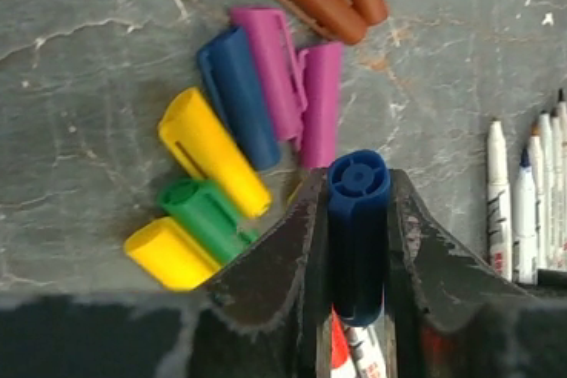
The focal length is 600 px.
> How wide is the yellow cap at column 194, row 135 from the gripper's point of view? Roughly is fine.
14 mm.
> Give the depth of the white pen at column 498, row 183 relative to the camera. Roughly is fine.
273 mm.
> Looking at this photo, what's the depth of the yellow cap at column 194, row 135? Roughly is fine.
157 mm.
